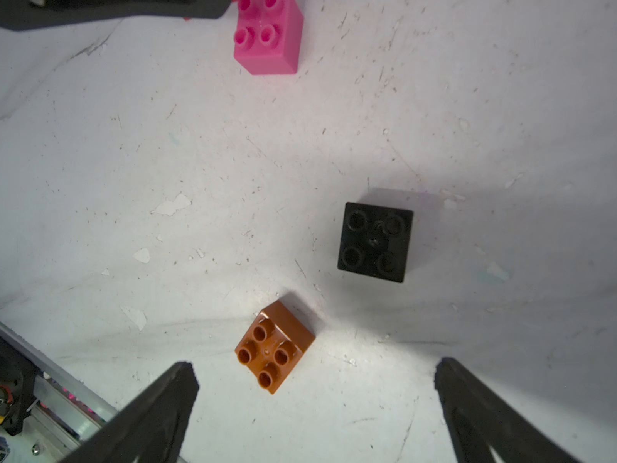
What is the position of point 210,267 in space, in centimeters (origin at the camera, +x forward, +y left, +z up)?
(18.1, 6.7, -2.3)

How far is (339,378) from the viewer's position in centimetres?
15.0

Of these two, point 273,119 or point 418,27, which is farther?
point 273,119

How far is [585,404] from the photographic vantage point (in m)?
0.112

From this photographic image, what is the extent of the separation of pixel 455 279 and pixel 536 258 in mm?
34

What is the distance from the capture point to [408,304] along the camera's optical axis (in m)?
0.136

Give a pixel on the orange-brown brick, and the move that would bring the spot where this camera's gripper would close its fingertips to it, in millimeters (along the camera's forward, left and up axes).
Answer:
(274, 346), offset (47, 20, -10)

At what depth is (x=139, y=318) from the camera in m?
0.207

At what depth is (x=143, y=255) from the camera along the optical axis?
0.203 m

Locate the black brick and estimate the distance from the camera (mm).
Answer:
(376,242), 121 mm

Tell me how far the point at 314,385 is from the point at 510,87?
0.176m

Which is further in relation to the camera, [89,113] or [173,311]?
[89,113]

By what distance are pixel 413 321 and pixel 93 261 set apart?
0.838ft

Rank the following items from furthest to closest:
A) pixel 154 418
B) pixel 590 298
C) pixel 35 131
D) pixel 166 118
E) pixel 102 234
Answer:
pixel 35 131, pixel 102 234, pixel 166 118, pixel 590 298, pixel 154 418

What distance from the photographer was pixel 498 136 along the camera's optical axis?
11.9 centimetres

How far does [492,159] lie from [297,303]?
124 millimetres

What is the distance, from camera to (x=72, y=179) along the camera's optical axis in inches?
9.16

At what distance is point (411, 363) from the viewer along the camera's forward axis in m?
0.136

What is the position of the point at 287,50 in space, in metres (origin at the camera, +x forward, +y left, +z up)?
(0.140, 0.011, 0.092)
